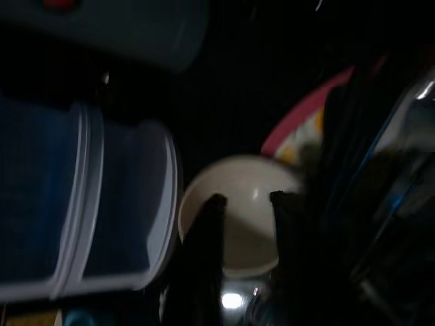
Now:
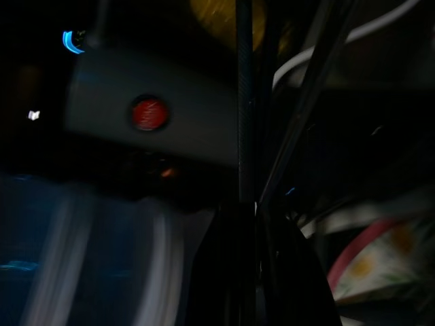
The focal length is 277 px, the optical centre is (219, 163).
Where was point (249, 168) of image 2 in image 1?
moved
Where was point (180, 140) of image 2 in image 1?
[95, 21]
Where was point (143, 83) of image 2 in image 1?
out of view
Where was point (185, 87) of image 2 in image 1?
out of view
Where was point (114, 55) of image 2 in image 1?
out of view
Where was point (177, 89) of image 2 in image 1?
out of view
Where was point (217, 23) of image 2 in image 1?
out of view
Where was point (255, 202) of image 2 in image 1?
on the gripper
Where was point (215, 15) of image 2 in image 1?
out of view
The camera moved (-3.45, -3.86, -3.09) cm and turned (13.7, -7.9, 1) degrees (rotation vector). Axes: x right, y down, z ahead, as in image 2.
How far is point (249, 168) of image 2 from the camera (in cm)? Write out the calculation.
Match in image 1: it moved, so can't triangulate
Depth ≈ 9.8 cm
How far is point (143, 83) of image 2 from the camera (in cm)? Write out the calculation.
Match in image 1: out of view, so can't triangulate
Depth ≈ 28.8 cm
